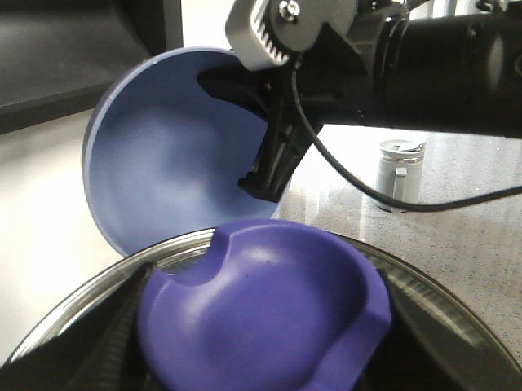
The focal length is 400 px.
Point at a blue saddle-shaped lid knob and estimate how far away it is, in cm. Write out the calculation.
Pixel: (281, 309)
Opposite edges: (140, 305), (389, 305)
Size in the image = 389 - 140 = 249 px
Physical size ≈ 5.6 cm
Depth = focal length × physical size / size in the image = 400 × 5.6 / 249 = 9.0 cm
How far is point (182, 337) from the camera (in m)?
0.09
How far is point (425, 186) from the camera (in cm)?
91.3
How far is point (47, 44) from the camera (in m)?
0.36
